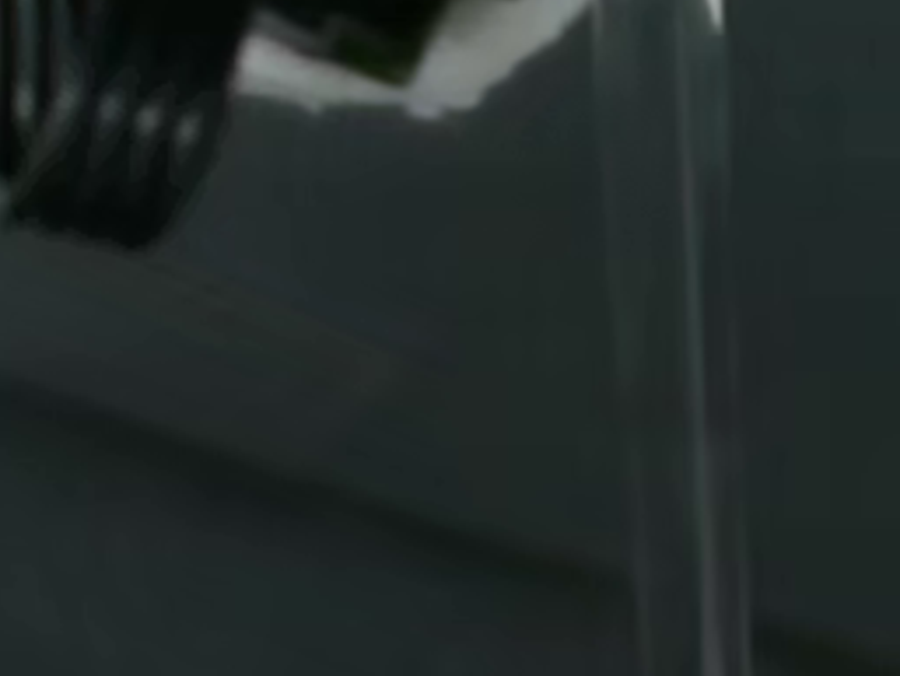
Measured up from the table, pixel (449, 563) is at 0 cm.
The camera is 29 cm above the table.
